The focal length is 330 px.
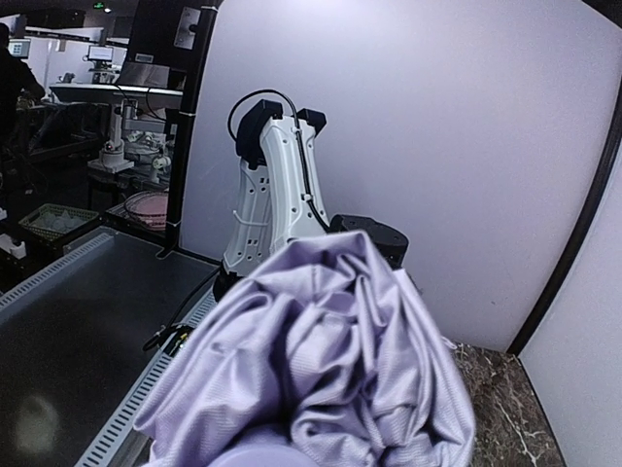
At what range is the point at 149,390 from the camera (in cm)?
44.7

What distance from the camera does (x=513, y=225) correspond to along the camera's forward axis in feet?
2.284

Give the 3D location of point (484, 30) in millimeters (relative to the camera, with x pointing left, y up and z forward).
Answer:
(-395, 440, 552)

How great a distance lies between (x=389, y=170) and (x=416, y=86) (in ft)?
0.642

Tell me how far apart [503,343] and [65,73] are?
428.6cm

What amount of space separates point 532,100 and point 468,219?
0.322 metres

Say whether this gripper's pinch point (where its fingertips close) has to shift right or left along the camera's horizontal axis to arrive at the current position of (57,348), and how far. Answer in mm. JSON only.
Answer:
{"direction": "left", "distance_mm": 421}

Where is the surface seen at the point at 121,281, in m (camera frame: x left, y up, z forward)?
(0.402, -0.105, 0.665)

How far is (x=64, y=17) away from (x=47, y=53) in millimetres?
1033

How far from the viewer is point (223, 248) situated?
842 millimetres

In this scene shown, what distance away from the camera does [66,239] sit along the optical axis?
0.731 m

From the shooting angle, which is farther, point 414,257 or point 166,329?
point 414,257

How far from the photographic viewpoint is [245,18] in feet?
2.047

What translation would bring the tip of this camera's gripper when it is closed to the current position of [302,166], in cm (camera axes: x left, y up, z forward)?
(0.0, 12.7, 27.5)

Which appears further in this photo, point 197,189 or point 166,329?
point 197,189

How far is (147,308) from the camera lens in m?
0.616

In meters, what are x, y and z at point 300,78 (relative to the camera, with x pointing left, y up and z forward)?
(0.003, 0.332, 0.659)

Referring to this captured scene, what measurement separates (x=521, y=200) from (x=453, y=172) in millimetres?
195

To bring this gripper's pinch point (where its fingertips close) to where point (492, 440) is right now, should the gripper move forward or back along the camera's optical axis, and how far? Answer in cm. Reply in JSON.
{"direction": "back", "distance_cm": 3.6}

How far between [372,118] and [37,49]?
3.576 m

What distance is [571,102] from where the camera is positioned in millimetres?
563

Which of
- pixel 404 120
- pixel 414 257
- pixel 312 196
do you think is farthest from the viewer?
pixel 414 257

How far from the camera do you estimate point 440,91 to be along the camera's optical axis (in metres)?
0.622

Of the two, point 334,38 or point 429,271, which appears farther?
point 429,271

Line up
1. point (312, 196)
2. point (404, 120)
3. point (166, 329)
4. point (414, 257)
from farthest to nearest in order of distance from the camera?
point (414, 257) → point (404, 120) → point (166, 329) → point (312, 196)

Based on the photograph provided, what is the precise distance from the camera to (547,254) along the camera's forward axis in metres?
0.705

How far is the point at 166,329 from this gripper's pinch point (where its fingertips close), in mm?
564
